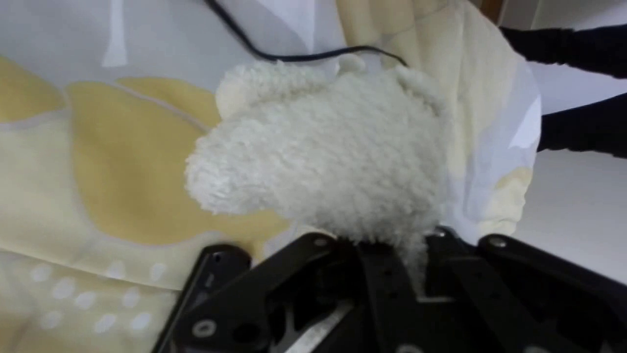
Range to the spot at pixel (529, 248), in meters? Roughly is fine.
Depth: 0.12 meters.

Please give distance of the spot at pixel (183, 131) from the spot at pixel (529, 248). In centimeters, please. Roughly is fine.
Looks like 21 centimeters.

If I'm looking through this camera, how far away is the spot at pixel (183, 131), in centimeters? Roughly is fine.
The spot at pixel (183, 131) sits about 24 centimeters away.

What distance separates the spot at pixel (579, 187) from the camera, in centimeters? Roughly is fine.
Roughly 150 centimeters from the viewpoint.

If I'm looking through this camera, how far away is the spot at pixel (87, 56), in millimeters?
That's 198 millimeters.

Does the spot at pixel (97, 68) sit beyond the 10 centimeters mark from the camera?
Yes

